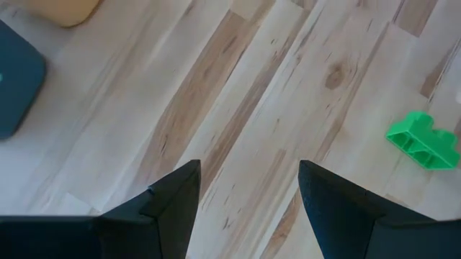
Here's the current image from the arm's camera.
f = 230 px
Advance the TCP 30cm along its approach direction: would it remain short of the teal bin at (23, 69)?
no
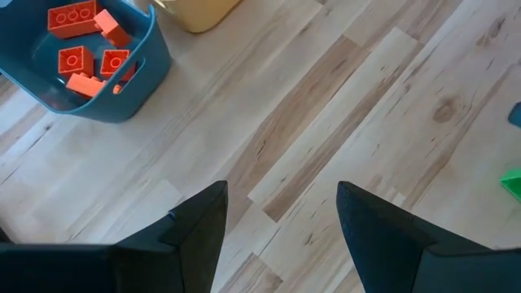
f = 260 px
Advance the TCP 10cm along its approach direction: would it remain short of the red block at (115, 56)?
yes
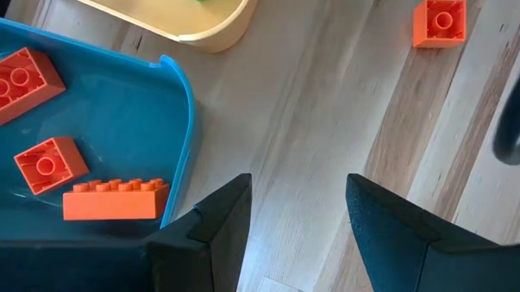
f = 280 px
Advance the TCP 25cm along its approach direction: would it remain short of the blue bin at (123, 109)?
no
